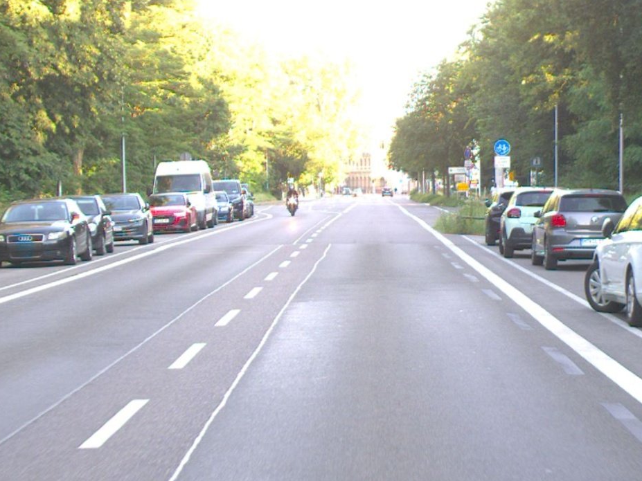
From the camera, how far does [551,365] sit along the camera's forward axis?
1978 centimetres

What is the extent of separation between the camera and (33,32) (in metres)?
72.0

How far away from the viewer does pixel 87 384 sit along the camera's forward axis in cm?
1863

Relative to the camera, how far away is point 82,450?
45.1 feet

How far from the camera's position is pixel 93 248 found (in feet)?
162

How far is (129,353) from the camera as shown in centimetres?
2206

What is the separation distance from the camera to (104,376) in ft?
63.6
